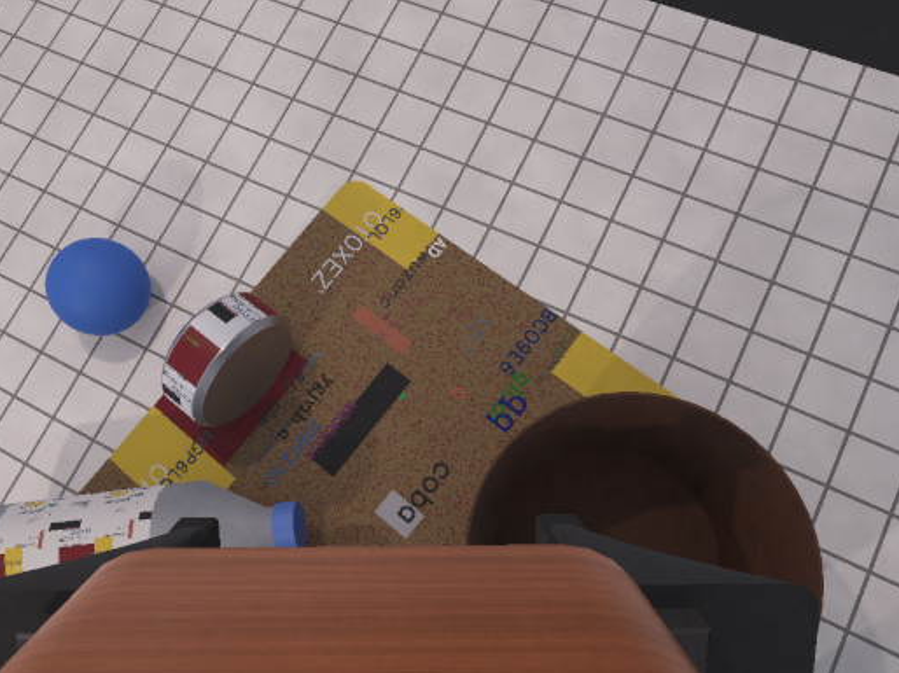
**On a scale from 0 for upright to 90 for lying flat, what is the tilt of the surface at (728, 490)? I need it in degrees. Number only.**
7

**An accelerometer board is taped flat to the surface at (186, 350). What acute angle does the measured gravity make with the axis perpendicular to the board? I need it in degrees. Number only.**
14

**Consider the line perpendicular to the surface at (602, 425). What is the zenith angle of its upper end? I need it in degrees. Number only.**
83

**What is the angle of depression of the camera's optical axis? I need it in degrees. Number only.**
72

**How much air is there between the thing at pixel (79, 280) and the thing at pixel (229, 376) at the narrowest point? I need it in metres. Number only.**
0.064

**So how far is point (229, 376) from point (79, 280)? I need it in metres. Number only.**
0.123

